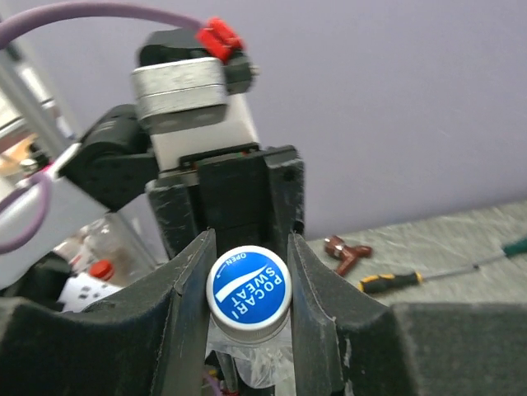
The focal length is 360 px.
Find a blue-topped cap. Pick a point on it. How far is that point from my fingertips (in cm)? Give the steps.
Where the fingertips would meet: pixel (252, 241), depth: about 14.9 cm
Blue-topped cap: pixel (248, 296), depth: about 11.4 cm
Forward = object depth - fingertip depth = 11.4 - 14.9 = -3.5 cm
Right of the fingertips: about 0.0 cm
Down from the fingertips: about 1.3 cm
Distance = sqrt(forward^2 + right^2 + down^2) = sqrt((-3.5)^2 + 0.0^2 + 1.3^2) = 3.7 cm
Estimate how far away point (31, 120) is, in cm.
60.3
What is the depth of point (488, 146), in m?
0.63
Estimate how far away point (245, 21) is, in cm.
51.7
